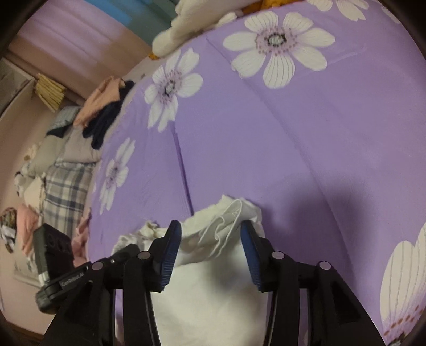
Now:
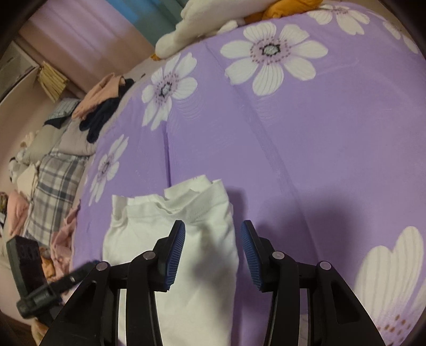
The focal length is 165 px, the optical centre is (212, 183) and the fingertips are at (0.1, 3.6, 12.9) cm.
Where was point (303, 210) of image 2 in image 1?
[333, 206]
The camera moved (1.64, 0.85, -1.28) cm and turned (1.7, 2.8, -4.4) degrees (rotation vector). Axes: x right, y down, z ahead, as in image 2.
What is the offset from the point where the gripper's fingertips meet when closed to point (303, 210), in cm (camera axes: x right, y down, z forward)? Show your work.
Match in image 1: (333, 206)
Lens distortion: too large to triangulate
Estimated depth: about 13.5 cm
Right of the camera: about 8.4 cm
Down from the camera: about 2.6 cm
From the fingertips = (right, down, depth) - fingertips = (8.4, 2.6, 13.5) - (0.1, 3.6, 12.9) = (8.3, -1.0, 0.6) cm
Is that point where the fingertips would close? no
